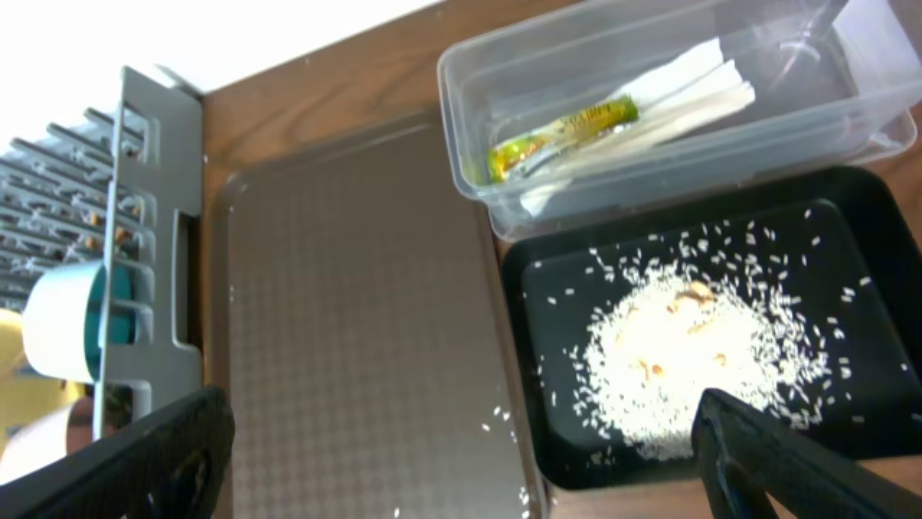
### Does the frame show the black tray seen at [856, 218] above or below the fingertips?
above

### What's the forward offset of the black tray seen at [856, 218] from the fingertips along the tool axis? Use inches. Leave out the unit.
9.9

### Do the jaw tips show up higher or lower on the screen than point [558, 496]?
higher

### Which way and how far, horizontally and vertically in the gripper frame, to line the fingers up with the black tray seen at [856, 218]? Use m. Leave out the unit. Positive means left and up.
(-0.292, -0.044)

